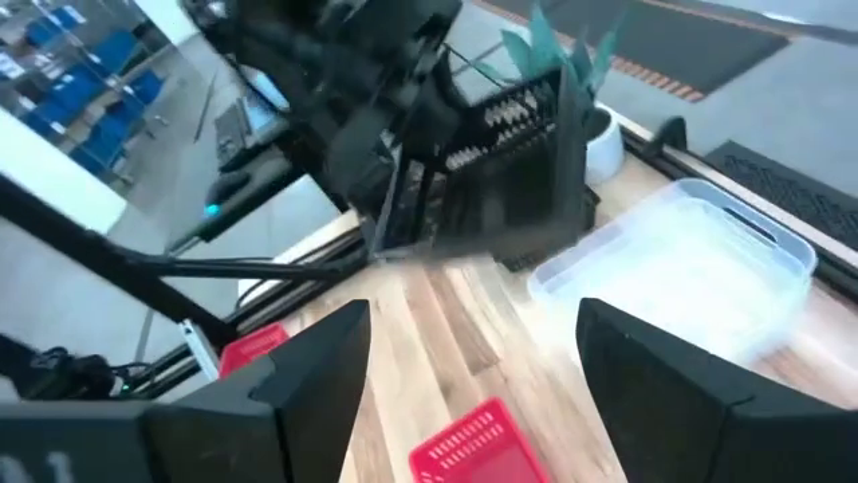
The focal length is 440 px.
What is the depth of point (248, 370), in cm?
7.0
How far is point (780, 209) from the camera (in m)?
0.493
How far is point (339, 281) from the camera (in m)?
0.768
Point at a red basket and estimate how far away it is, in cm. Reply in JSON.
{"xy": [258, 342], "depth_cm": 71.4}
